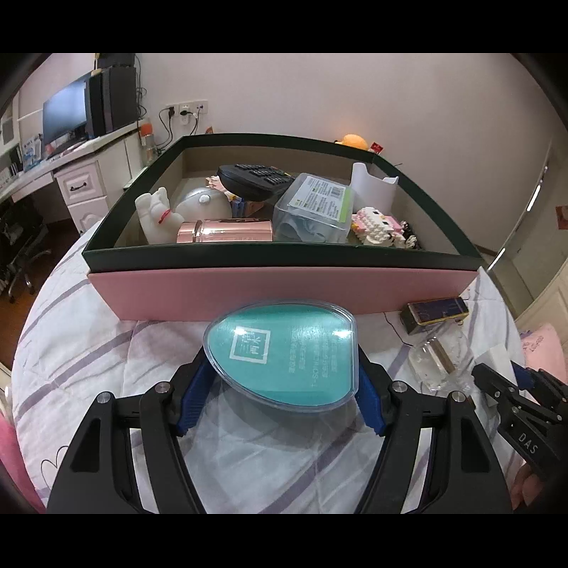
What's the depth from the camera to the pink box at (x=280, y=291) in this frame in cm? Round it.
11 centimetres.
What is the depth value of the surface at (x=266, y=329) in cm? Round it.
10 centimetres.
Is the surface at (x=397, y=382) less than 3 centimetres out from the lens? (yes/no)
No.
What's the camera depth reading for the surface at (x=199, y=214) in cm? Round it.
13 centimetres.
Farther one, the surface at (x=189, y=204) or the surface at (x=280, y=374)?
The surface at (x=189, y=204).
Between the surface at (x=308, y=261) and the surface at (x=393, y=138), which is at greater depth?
The surface at (x=393, y=138).
